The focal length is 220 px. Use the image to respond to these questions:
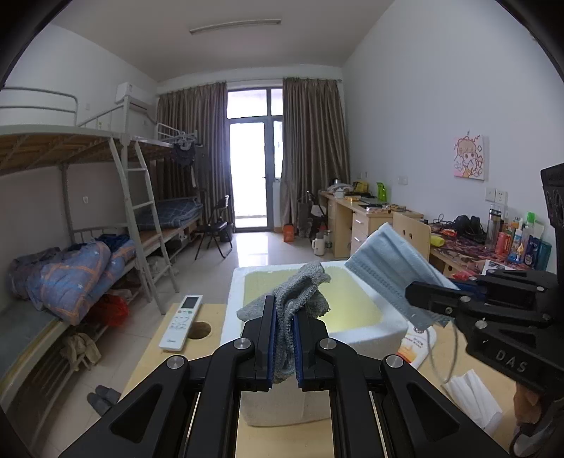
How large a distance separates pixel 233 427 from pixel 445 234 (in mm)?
1330

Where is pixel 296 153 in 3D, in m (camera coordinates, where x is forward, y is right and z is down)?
(3.309, 0.213, -1.488)

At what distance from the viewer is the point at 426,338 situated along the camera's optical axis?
0.299 metres

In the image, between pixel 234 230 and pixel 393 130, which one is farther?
pixel 234 230

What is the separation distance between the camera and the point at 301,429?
206 mm

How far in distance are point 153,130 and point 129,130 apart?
782 millimetres

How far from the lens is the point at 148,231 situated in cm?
228.9

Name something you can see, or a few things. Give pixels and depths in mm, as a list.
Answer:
- white foam box [367, 335]: 171 mm
- grey cloth [300, 292]: 113 mm

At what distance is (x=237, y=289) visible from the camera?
0.253 metres

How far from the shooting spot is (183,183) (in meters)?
3.333

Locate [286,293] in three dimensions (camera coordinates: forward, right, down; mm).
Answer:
(111, 1, 25)

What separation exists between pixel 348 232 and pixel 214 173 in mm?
2341

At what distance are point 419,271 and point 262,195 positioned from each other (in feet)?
12.196

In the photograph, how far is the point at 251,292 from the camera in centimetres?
28.8

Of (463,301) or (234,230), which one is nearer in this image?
(463,301)

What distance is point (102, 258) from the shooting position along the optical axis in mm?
1012

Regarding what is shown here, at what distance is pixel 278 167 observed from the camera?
11.624ft

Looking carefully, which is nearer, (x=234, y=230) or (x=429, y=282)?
(x=429, y=282)
